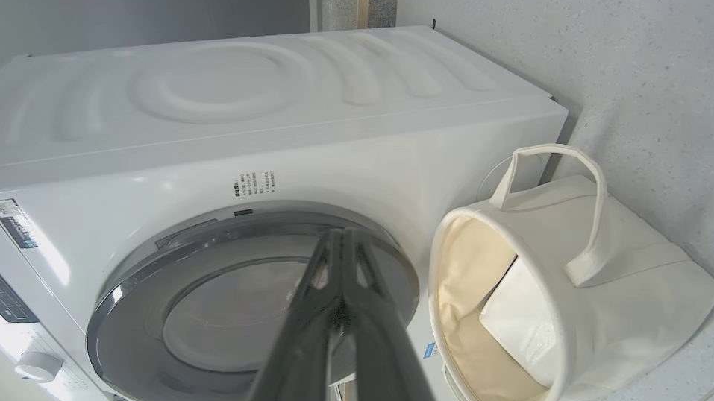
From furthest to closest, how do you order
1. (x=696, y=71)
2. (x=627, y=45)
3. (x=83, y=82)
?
(x=83, y=82)
(x=627, y=45)
(x=696, y=71)

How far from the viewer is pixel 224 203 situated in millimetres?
455

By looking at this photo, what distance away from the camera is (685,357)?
470 mm

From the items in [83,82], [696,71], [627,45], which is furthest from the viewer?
[83,82]

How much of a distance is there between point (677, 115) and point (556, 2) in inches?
10.30

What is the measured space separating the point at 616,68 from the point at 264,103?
490 millimetres

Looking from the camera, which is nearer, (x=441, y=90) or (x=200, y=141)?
(x=200, y=141)

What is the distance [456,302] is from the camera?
26.32 inches

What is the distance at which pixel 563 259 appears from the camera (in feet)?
1.312

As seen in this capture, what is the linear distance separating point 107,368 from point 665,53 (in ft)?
2.766

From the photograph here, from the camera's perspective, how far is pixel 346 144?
0.462 meters

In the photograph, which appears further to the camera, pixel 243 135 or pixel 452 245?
pixel 452 245

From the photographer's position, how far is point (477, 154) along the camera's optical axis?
54.4cm

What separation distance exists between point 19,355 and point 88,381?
0.362 ft

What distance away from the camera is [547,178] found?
637mm

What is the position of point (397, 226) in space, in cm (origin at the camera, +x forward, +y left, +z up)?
(57.9, -6.2, -4.1)

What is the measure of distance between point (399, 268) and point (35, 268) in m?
0.479

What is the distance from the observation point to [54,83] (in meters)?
0.585

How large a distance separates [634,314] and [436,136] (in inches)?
11.86

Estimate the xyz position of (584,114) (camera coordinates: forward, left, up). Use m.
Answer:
(0.572, -0.345, 0.131)

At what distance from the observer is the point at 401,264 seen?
565 millimetres

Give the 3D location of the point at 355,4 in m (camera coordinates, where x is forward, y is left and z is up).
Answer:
(1.080, 0.005, 0.563)
